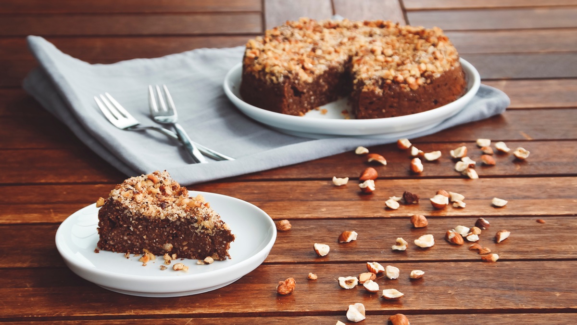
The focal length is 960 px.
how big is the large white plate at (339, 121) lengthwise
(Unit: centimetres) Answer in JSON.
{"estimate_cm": 22.4}
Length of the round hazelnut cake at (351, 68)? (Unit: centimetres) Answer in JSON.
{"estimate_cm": 21.8}
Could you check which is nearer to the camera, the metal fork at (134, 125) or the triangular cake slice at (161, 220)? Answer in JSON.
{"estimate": "triangular cake slice"}
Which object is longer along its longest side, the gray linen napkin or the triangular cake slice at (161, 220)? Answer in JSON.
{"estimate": "gray linen napkin"}
